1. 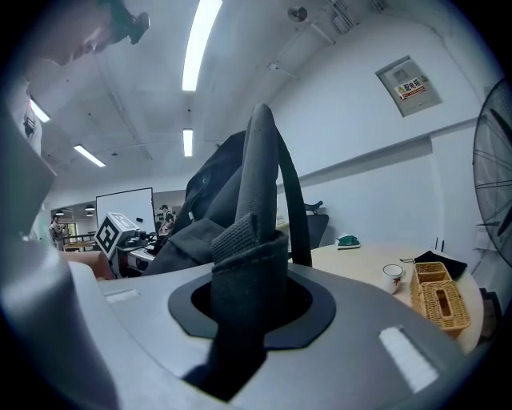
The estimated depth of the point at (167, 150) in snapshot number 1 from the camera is 2.87 m.
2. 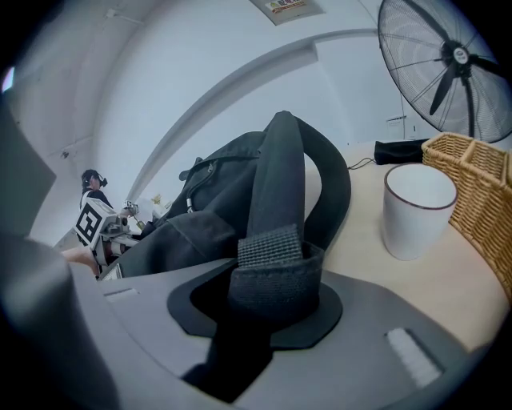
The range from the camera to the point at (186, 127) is 1.01 m.
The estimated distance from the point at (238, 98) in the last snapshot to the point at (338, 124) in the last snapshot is 0.87 m.
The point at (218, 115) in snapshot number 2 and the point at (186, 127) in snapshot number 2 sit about 0.38 m from each other.
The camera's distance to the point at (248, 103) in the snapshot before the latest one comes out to 2.00 m.
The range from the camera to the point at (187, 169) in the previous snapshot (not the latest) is 3.43 m.
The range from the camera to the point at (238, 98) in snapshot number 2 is 0.82 m.
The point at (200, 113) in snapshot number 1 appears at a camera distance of 2.05 m.
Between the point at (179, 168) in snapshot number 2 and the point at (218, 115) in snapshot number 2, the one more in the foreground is the point at (218, 115) in snapshot number 2.
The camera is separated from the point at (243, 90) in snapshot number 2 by 0.79 m.
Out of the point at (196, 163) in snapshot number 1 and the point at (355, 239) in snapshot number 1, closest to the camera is the point at (355, 239) in snapshot number 1.
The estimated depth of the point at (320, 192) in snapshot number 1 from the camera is 1.57 m.
